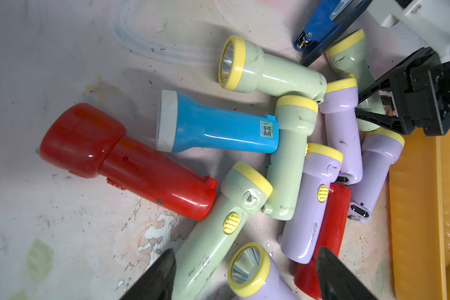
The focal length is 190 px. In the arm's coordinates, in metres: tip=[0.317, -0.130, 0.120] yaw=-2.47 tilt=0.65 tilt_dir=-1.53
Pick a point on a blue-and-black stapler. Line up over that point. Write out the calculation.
Blue-and-black stapler: pixel (327, 11)
Where the gripper would land: (209, 207)
Gap right in the picture ~ 0.143 m
Gap up in the picture ~ 0.204 m
Picture right, in the arm's axes = (cos(yaw), sin(yaw)) = (cos(-2.47), sin(-2.47)) = (-0.783, -0.622)
Picture up, in the arm's axes = (-sin(yaw), cos(yaw)) = (0.622, -0.783)
Move = gap right * picture right + gap up * picture up = 0.143 * (-0.783, -0.622) + 0.204 * (0.622, -0.783) = (0.015, -0.249) m
Target = tip + move = (0.317, -0.130) + (0.015, -0.249) = (0.332, -0.379) m
Distance to move = sqrt(0.015**2 + (-0.249)**2) = 0.249 m
Lined up before the move (within 0.02 m)? 0.249 >= 0.02, so no
